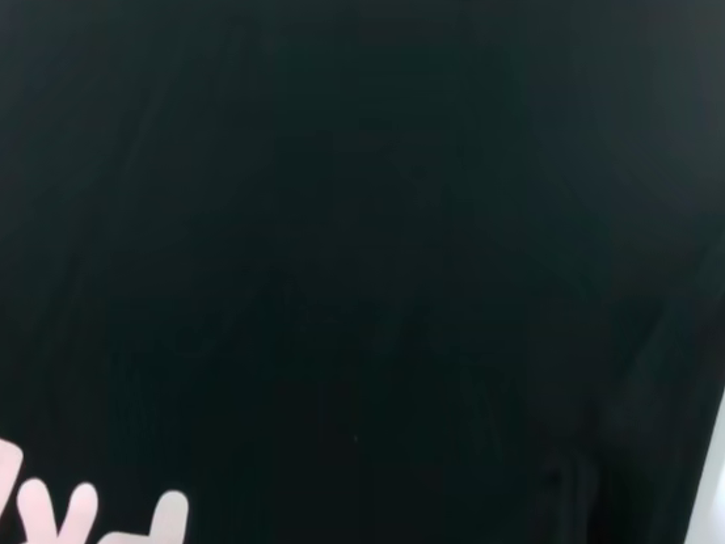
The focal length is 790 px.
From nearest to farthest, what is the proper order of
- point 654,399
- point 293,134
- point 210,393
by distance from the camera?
point 654,399
point 210,393
point 293,134

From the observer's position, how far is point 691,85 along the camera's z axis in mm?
281

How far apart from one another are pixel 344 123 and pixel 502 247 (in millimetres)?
94

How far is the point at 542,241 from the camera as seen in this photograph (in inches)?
10.57

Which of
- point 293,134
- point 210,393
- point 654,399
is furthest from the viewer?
point 293,134

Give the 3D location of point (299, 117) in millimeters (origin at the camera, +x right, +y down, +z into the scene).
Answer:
(-27, -66, 337)

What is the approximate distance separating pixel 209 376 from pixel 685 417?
0.158m

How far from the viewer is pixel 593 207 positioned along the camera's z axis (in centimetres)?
26.9

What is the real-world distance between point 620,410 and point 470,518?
54 mm

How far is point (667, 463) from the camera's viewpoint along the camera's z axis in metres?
0.219

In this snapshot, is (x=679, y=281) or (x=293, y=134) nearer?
(x=679, y=281)

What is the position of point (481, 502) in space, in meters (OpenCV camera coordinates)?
(0.035, 0.067, 0.231)

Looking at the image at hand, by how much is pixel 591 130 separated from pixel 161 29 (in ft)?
0.742

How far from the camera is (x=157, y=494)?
268 mm

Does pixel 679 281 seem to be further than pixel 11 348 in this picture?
No

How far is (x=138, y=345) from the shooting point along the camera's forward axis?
0.303 metres

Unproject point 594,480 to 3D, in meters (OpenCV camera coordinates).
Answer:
(0.065, 0.059, 0.224)

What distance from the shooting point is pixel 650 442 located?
22.4cm

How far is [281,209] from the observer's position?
0.315 m

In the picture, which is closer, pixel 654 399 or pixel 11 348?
pixel 654 399

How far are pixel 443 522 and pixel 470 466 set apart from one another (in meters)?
0.018

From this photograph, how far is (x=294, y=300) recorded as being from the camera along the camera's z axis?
29.0 cm

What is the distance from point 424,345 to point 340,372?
3.0 centimetres
